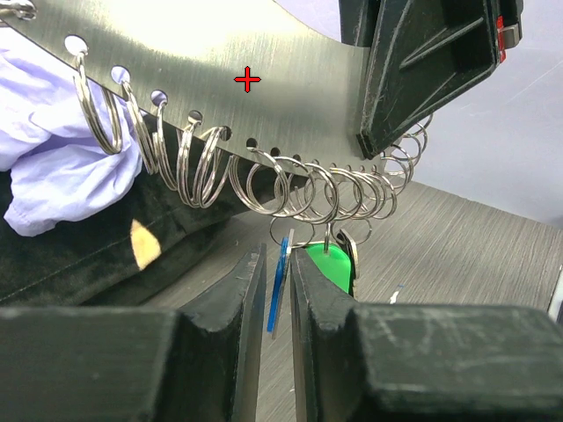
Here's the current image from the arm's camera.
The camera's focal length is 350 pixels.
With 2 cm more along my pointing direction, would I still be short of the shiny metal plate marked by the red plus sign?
no
